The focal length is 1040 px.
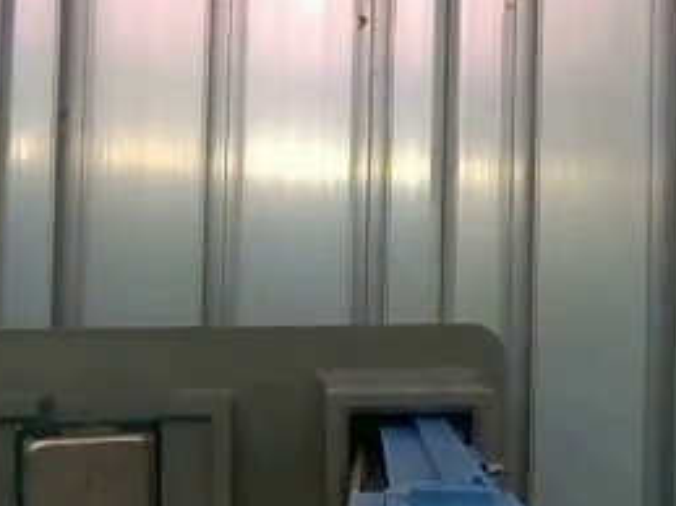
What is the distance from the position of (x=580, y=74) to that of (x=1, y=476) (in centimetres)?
18.4

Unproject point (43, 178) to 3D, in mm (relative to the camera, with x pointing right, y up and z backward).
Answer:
(-79, 20, -280)

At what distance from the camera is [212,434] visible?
0.862 ft

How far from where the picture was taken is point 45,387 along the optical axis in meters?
0.266

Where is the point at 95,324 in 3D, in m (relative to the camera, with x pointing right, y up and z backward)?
(-0.064, -0.019, -0.277)

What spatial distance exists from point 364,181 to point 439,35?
45 mm

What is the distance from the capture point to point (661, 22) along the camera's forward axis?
0.286 m

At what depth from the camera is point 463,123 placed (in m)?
0.282

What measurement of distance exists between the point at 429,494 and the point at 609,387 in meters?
0.152

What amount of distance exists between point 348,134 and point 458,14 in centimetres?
4.5

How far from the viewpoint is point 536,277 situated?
27.9 centimetres

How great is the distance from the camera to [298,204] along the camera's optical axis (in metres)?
0.280

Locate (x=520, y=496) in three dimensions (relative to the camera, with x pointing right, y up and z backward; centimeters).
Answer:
(4.9, -6.6, -27.7)

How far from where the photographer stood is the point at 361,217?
281 mm

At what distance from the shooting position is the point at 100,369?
0.267 meters

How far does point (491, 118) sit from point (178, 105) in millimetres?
85

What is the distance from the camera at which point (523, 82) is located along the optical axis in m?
0.284
